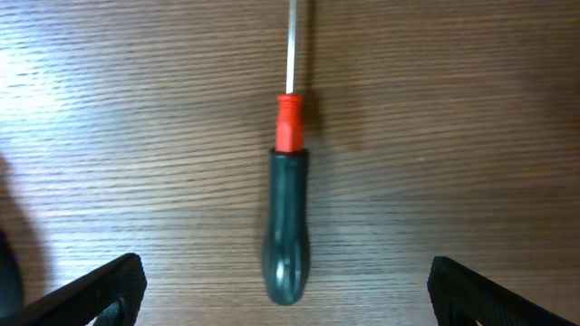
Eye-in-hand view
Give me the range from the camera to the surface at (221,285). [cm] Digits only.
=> 15.8
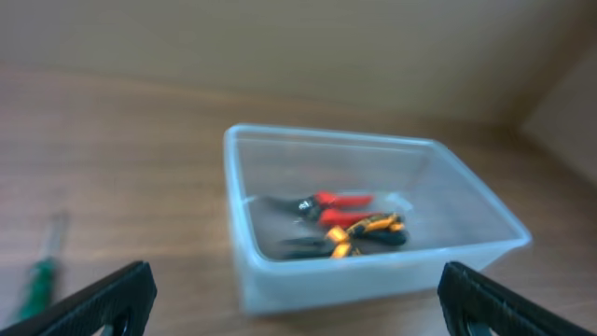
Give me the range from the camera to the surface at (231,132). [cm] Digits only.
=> 32.7
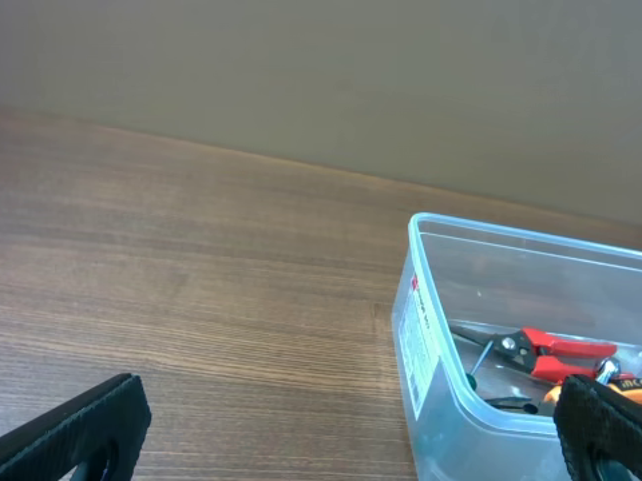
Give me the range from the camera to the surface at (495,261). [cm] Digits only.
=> 34.9
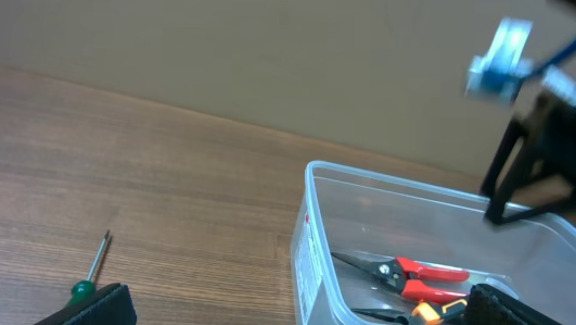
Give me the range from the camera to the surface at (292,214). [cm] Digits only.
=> 42.0
